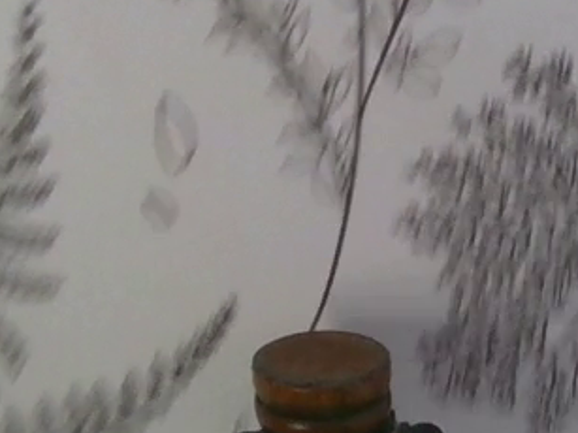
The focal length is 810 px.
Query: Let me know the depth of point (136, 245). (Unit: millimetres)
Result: 100
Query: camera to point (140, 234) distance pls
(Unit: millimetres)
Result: 100
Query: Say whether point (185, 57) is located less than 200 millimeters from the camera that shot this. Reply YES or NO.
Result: YES.
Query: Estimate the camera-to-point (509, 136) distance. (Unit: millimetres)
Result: 100
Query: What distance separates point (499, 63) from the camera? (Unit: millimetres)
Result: 98
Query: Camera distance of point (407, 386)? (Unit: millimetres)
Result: 106
